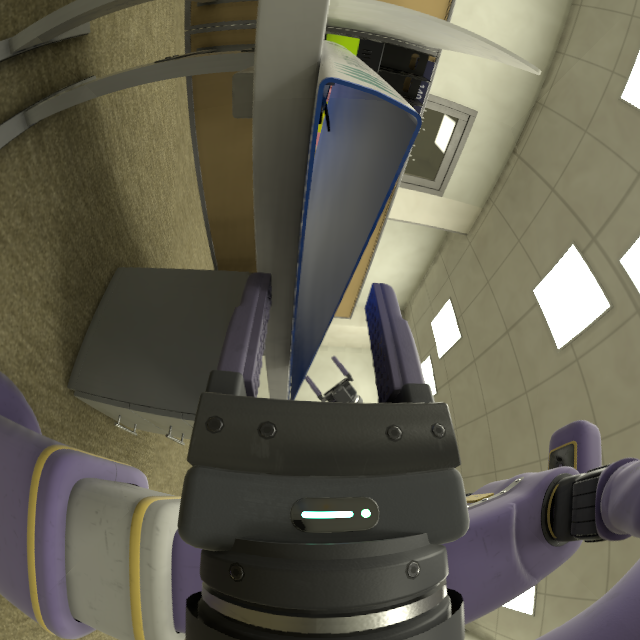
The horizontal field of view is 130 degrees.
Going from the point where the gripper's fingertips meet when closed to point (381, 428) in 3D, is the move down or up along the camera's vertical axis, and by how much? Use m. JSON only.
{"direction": "down", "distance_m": 0.041}

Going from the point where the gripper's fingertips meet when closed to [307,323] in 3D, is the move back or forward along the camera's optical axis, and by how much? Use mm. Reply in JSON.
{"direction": "forward", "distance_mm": 68}

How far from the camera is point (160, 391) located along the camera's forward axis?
714 millimetres

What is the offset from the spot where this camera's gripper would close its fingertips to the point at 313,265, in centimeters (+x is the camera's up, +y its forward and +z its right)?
(2.6, 7.4, -0.5)

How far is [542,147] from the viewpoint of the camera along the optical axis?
1.576m

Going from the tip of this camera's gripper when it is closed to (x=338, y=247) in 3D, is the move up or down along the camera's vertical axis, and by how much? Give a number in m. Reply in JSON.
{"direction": "up", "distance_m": 0.019}

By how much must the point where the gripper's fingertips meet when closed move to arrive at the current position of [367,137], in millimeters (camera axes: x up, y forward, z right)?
(56, -38, 18)

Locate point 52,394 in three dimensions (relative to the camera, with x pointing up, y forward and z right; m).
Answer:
(-0.231, 0.575, -0.829)

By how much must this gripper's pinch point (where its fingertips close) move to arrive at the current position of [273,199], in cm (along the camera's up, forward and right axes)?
(4.5, -0.2, -2.3)

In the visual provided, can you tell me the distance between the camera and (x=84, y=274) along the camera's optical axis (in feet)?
2.403

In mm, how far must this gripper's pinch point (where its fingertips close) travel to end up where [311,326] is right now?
50

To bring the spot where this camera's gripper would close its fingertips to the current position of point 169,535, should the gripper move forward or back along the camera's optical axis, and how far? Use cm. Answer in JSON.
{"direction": "forward", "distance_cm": 6.6}

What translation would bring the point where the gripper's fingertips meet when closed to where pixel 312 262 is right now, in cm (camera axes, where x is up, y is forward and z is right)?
(3.0, 8.2, -0.6)

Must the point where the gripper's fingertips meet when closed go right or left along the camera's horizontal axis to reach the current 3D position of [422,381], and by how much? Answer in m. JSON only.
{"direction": "right", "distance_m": 0.035}

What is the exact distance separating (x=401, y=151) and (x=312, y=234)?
183mm

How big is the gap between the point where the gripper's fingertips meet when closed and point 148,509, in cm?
27.4

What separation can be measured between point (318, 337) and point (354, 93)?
14.1 centimetres

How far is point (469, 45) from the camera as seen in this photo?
23.1 centimetres

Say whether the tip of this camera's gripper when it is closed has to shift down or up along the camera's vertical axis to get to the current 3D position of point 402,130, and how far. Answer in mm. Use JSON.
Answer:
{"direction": "up", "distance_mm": 35}

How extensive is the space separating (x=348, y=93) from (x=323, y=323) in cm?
15.1
